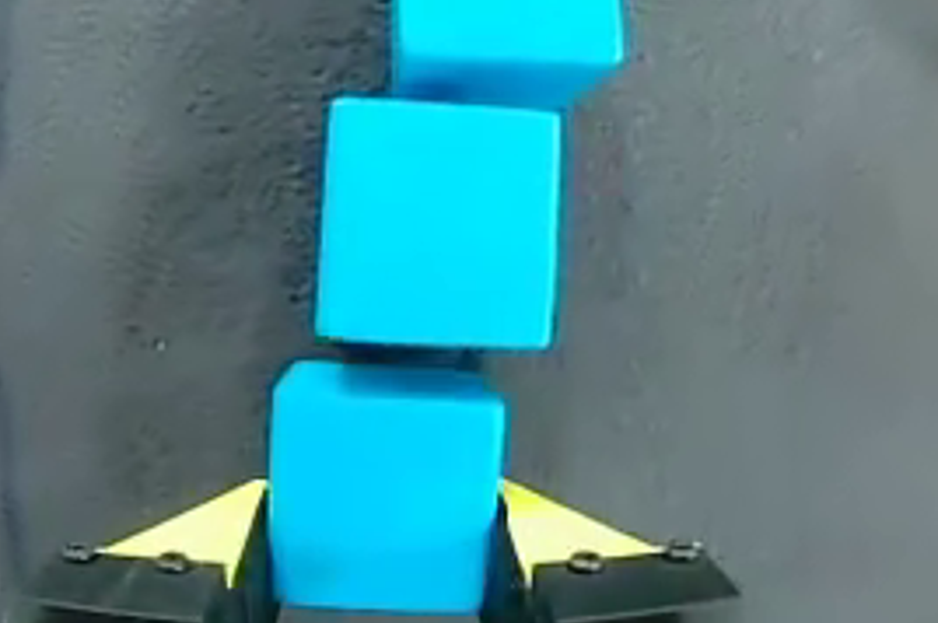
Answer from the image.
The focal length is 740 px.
Measured across, the end blue cube at (379, 484) comes to 30mm.
In this image, the depth of the end blue cube at (379, 484) is roughly 91mm.
